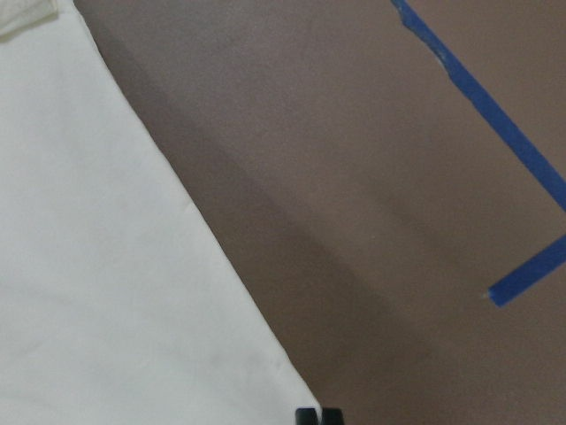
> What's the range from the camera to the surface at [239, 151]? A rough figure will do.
23 cm.
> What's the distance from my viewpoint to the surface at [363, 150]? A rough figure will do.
22 cm.
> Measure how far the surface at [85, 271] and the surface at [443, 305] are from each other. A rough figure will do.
19 cm.
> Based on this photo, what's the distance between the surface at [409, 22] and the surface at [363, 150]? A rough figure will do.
8 cm.
